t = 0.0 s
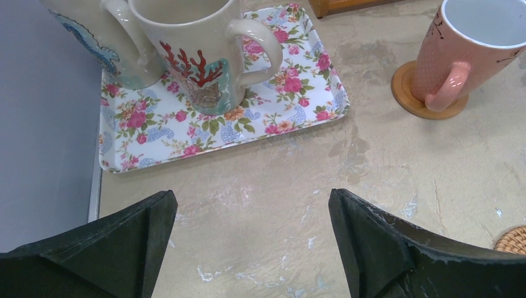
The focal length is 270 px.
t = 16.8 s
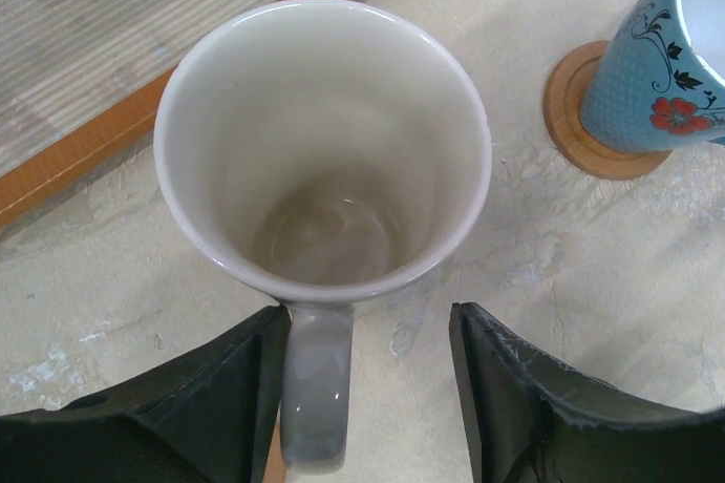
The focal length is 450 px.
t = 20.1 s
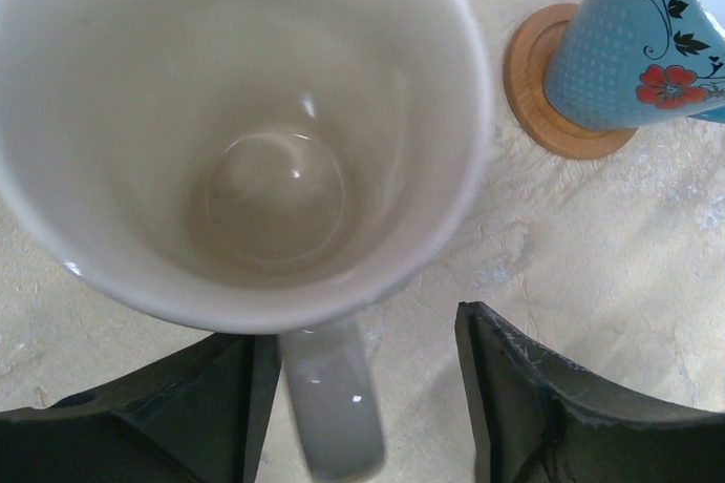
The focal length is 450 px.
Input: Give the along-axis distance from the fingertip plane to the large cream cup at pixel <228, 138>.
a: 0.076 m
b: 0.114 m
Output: a: 0.076 m
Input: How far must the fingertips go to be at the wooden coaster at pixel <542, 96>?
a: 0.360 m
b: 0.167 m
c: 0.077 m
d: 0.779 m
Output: b: 0.167 m
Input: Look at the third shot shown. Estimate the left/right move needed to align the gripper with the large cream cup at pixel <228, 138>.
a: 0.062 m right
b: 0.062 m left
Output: b: 0.062 m left
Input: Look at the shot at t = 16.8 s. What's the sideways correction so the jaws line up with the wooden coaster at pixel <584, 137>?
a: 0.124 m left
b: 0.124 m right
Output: b: 0.124 m right
